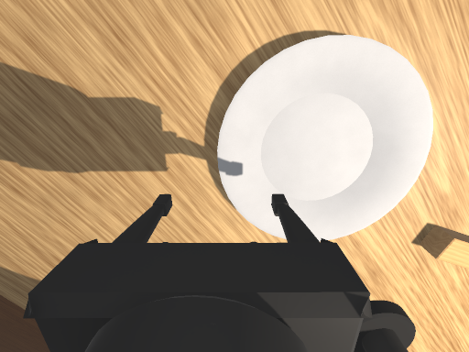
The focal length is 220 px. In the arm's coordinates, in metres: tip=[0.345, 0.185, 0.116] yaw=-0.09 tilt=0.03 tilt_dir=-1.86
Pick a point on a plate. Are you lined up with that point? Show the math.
Plate: at (326, 136)
Spot straight below the gripper: (224, 180)
Gap right in the image ≈ 0.090 m
Gap up in the image ≈ 0.036 m
Image right, in the arm's axes = (cos(yaw), sin(yaw)) = (cos(-0.09), sin(-0.09)) = (0.996, -0.090)
Image up, in the arm's axes = (-sin(yaw), cos(yaw)) = (0.090, 0.996)
Move = gap right · image right + gap up · image up = 0.090 · (0.996, -0.090) + 0.036 · (0.090, 0.996) = (0.093, 0.028) m
Goal = tip + move = (0.345, 0.185) + (0.093, 0.028) = (0.438, 0.213) m
Distance to move = √(0.093² + 0.028²) = 0.097 m
Lined up (within 0.02 m)? 0.097 ≥ 0.02, so no
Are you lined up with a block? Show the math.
Block: at (447, 246)
Spot straight below the gripper: (224, 180)
Gap right in the image ≈ 0.217 m
Gap up in the image ≈ -0.069 m
Image right, in the arm's axes = (cos(yaw), sin(yaw)) = (cos(-0.09), sin(-0.09)) = (0.996, -0.090)
Image up, in the arm's axes = (-sin(yaw), cos(yaw)) = (0.090, 0.996)
Move = gap right · image right + gap up · image up = 0.217 · (0.996, -0.090) + (-0.069) · (0.090, 0.996) = (0.210, -0.088) m
Goal = tip + move = (0.345, 0.185) + (0.210, -0.088) = (0.555, 0.097) m
Distance to move = √(0.210² + (-0.088)²) = 0.228 m
Lined up (within 0.02 m)? 0.228 ≥ 0.02, so no
